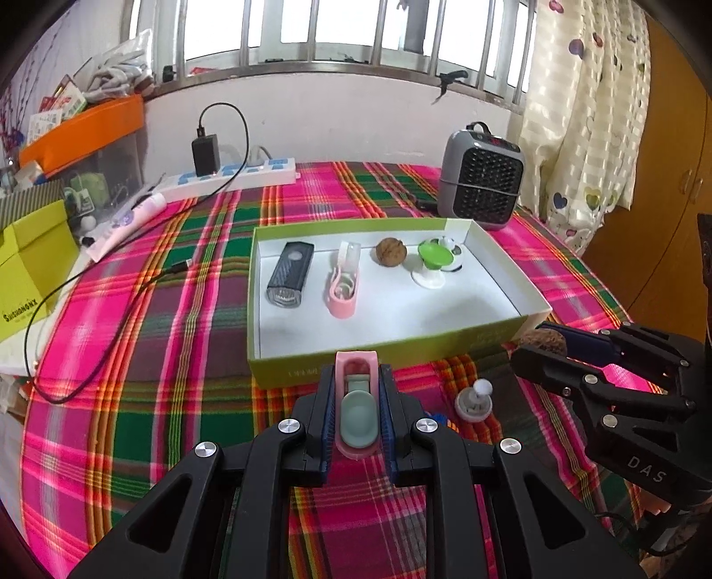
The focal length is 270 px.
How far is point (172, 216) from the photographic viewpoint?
31.8cm

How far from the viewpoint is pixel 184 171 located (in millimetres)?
474

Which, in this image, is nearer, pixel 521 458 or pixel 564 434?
pixel 521 458

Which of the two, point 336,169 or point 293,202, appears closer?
point 293,202

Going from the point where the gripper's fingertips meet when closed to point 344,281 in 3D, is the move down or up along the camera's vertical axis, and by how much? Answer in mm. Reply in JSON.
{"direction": "up", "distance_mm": 52}

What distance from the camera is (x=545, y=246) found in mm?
352

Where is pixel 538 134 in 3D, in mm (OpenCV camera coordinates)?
(490, -451, 510)

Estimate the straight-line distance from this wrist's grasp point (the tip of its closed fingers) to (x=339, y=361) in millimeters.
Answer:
20

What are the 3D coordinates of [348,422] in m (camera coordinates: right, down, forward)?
(-0.003, 0.046, 0.100)

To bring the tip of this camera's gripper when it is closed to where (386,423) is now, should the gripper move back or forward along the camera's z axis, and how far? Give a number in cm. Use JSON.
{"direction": "back", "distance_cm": 4.9}

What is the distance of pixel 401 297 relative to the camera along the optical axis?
23.8 centimetres

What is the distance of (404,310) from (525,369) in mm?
120

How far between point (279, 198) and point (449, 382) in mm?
325

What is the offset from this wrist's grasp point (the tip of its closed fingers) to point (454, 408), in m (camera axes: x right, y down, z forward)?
(0.067, 0.037, 0.038)

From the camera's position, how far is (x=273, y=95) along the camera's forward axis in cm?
42.4

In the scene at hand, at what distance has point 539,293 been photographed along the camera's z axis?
0.684 ft

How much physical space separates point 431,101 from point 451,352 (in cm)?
59.5

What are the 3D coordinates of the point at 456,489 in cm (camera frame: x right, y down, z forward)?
(2.4, 4.4, 5.1)

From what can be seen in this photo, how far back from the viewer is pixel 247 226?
304 millimetres

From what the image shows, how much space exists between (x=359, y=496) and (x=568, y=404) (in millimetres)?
183

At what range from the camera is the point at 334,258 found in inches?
10.49

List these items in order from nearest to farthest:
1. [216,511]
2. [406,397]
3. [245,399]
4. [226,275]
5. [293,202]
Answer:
[216,511], [406,397], [245,399], [226,275], [293,202]

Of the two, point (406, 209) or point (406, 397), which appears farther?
point (406, 209)

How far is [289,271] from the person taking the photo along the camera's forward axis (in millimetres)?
213

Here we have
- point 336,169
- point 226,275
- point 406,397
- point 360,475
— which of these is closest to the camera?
point 406,397

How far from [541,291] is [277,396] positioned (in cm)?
29.2

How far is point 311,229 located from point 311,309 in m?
0.082
